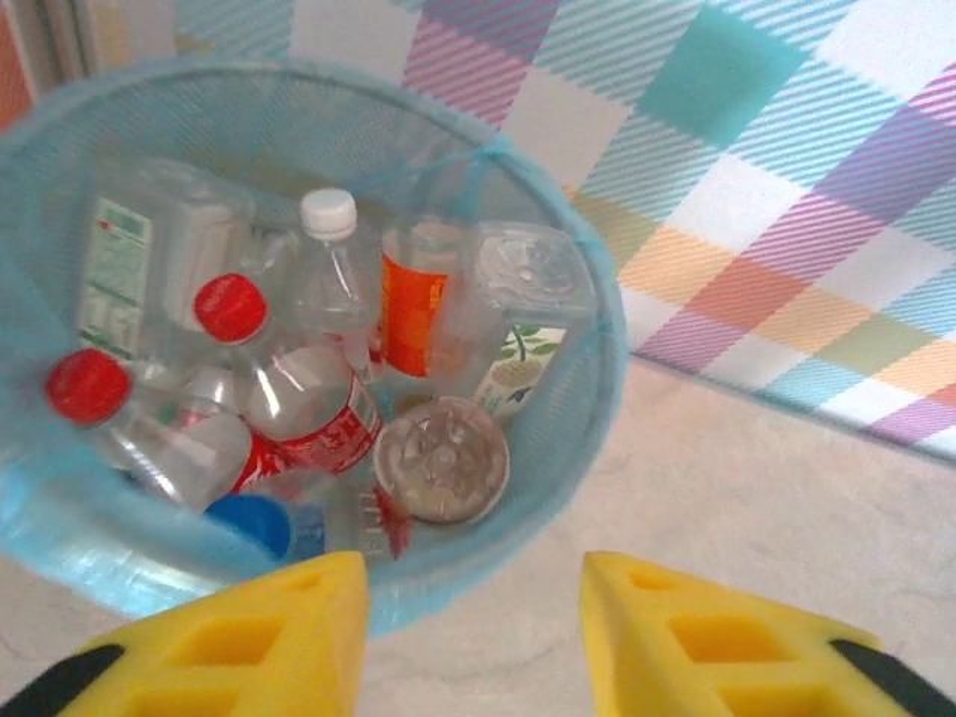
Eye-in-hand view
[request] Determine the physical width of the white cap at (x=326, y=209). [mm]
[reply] About 32 mm across.
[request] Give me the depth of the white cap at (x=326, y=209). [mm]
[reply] It's 343 mm away.
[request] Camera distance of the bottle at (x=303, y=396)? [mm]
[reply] Its depth is about 319 mm.
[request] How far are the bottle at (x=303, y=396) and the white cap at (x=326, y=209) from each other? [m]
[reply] It's about 0.11 m.
